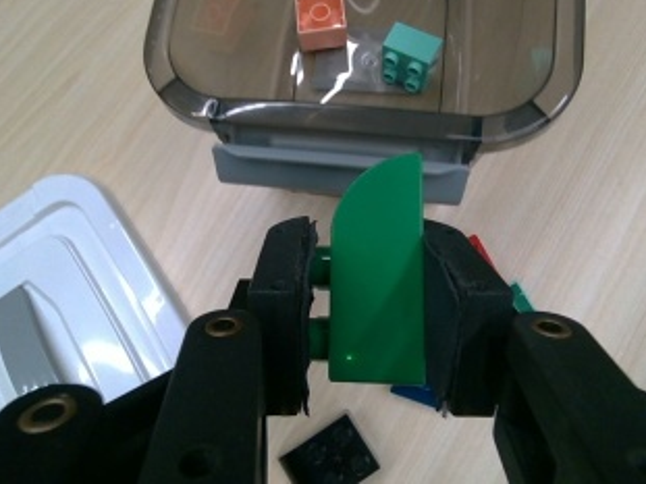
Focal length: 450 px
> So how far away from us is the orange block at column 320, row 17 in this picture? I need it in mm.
approximately 302 millimeters
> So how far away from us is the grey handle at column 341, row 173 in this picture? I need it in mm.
approximately 162 millimeters
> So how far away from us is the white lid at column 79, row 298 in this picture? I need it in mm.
approximately 280 millimeters
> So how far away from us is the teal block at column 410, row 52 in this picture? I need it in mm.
approximately 270 millimeters
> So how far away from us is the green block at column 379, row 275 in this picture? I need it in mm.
approximately 94 millimeters
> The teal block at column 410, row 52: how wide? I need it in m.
approximately 0.032 meters
